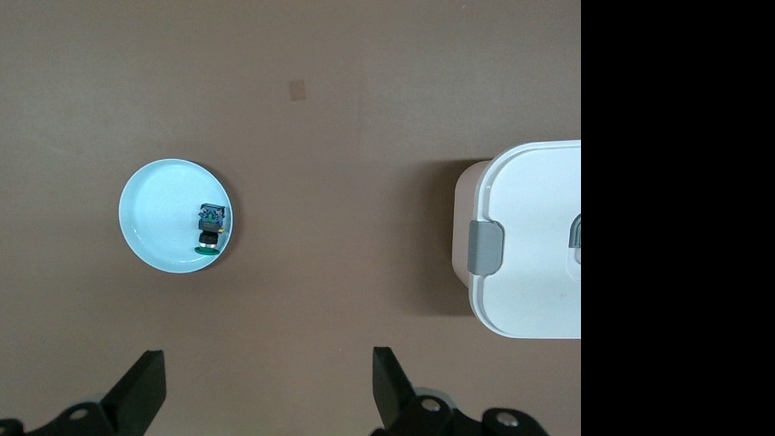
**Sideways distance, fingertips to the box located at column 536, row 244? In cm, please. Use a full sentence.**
To be in line with the box located at column 536, row 244, the fingertips should slide 29.1 centimeters to the right.

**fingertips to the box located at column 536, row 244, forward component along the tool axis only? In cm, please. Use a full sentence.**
The forward offset of the box located at column 536, row 244 from the gripper's fingertips along the approach axis is 24.3 centimeters.

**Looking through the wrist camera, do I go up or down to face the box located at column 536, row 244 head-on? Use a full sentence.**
To be aimed dead at the box located at column 536, row 244, I should move in my camera view up.

